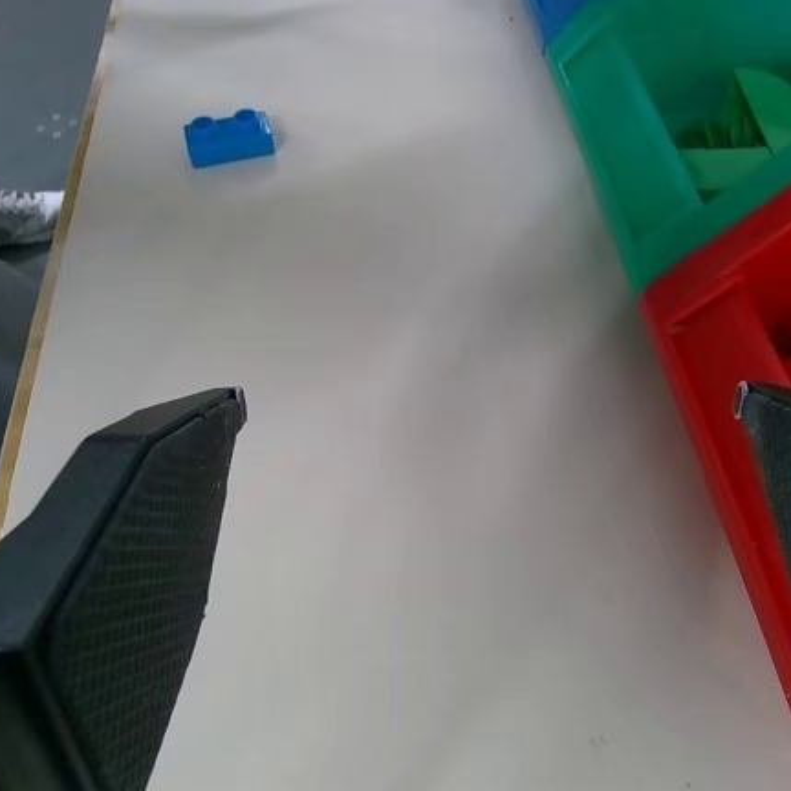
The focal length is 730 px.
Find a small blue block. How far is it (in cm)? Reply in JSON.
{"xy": [240, 136], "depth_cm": 27.8}
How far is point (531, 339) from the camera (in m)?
0.239
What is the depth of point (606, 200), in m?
0.232
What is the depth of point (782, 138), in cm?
24.4
